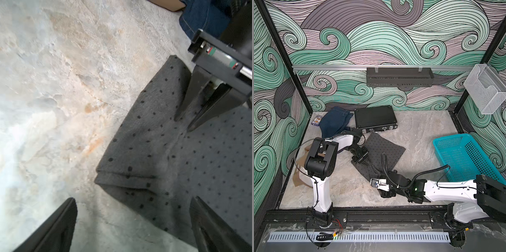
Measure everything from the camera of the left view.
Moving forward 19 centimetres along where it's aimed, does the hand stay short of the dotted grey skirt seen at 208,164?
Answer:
Nope.
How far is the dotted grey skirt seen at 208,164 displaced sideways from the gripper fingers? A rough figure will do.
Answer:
0.12 metres right.
